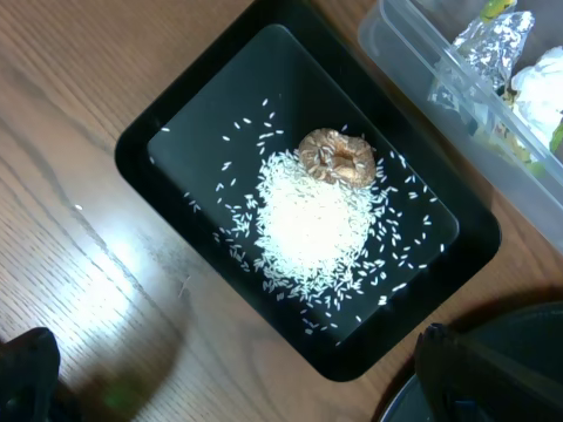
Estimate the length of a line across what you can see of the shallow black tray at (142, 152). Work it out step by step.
Physical span ≈ 28.0 cm
Opposite edges: (191, 65), (435, 309)
Span in the image = √((435 - 191)² + (309 - 65)²) = 345 px
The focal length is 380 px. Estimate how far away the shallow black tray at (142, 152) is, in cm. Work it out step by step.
Distance from the camera = focal length × physical span / span in the image = 380 × 28.0 / 345 = 30.8 cm
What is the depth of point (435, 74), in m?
0.257
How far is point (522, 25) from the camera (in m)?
0.288
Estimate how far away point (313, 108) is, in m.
0.319
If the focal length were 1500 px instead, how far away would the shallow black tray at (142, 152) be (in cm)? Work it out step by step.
Distance from the camera = focal length × physical span / span in the image = 1500 × 28.0 / 345 = 121.7 cm
